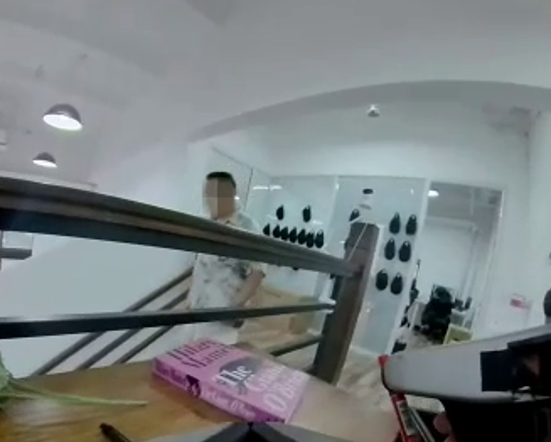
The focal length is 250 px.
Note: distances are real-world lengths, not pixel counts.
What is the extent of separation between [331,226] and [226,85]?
2.362 meters

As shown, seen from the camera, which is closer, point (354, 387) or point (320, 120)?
point (354, 387)

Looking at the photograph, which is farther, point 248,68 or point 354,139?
point 354,139

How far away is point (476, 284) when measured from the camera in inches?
128.72

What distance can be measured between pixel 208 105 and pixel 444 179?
2897 millimetres

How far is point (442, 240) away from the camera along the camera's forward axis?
12.064 feet

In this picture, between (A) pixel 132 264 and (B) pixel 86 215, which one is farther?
(A) pixel 132 264

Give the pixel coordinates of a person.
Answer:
[219,264]

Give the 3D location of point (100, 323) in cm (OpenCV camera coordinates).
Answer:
(-33.3, 17.7, 38.5)

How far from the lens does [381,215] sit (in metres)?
3.461

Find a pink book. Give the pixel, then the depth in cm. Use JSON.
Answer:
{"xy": [231, 378], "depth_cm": 33.8}

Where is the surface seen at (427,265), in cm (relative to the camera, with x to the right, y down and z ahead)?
(239.6, 58.4, 374.3)

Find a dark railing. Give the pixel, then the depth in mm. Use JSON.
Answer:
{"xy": [44, 206], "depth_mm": 304}

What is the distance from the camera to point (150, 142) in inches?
141.06

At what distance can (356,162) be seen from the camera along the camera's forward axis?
3.817m

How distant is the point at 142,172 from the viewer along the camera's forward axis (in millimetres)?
3692

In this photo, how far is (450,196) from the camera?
132.50 inches

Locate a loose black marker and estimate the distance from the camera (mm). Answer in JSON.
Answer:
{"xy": [113, 434], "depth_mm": 177}

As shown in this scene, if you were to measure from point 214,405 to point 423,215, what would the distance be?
138.20 inches

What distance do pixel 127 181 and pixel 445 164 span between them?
458.8cm

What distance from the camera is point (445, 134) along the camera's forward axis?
3104mm
